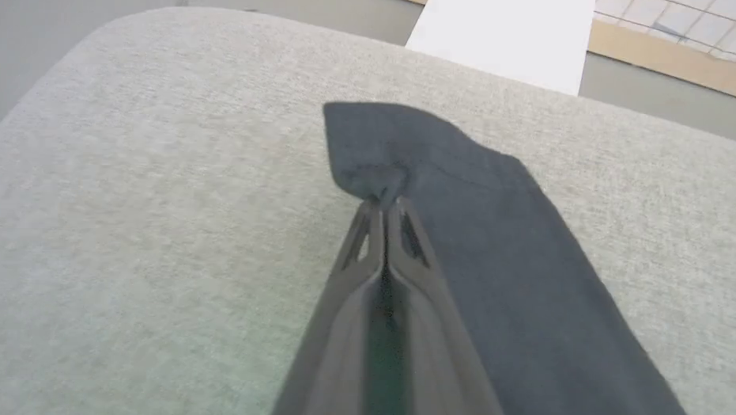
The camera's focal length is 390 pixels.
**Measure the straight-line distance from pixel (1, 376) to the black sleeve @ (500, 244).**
21.3 centimetres

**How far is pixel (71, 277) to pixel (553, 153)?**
22.8 centimetres

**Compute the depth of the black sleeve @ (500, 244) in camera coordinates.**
17.1 centimetres

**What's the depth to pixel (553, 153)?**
18.6 centimetres

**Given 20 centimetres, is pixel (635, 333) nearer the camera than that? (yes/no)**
Yes

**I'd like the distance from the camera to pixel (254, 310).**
15.8 centimetres

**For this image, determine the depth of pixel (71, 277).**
17.1 centimetres

